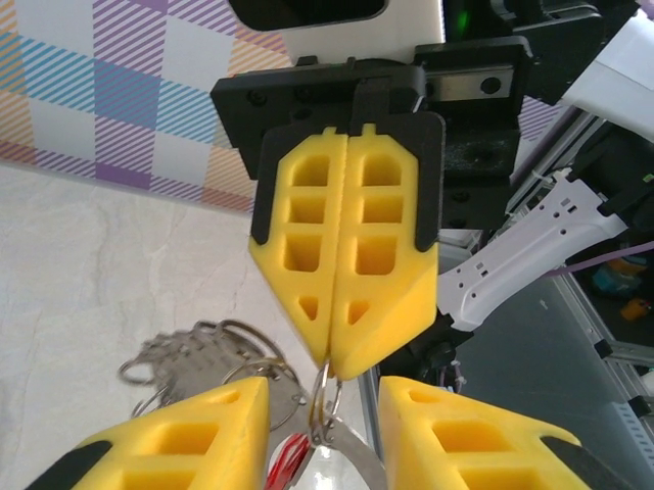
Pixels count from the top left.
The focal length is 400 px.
How far does the camera sit from the spot at (215,173) (cm)? A rough figure will do. Leave out the unit.
Answer: 69
So how far away from us is the spot at (75,322) in this picture (cm)? A rough figure will do. Leave out the unit.
Answer: 46
Report the depth value at the spot at (192,288). (in cm) A rough figure will do. Leave out the unit.
Answer: 54
When you look at this picture and think about how far things are from the camera, which would you say is nearer, the spot at (19,398) or the spot at (77,195)?
Answer: spot at (19,398)
Let me know the depth of the spot at (622,182). (in cm) A rough figure will do. Leave out the unit.
Answer: 36
